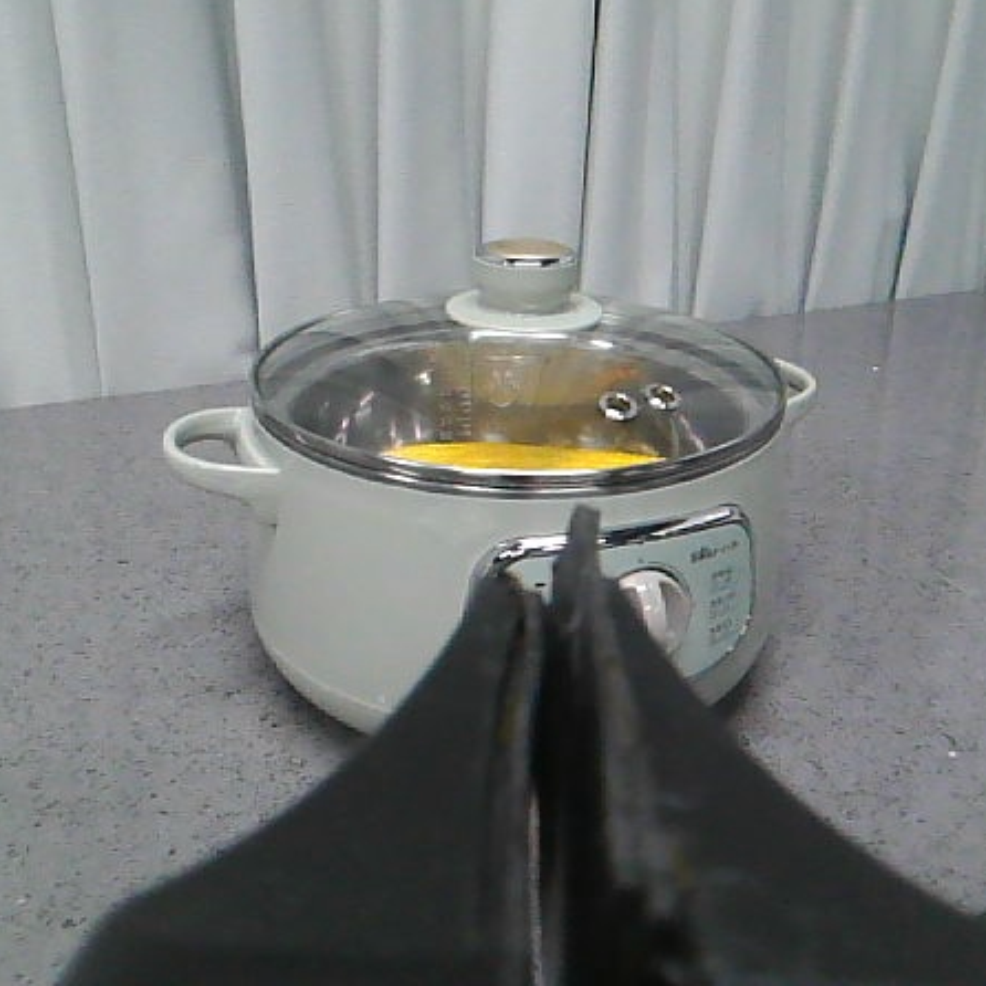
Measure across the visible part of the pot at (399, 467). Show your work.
True span: about 22.0 cm
Edges: (247, 502), (784, 454)
Apparent span = sqrt((784 - 247)^2 + (502 - 454)^2) = 539 px
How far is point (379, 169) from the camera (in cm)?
85.3
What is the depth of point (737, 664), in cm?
45.5
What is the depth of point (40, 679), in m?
0.50
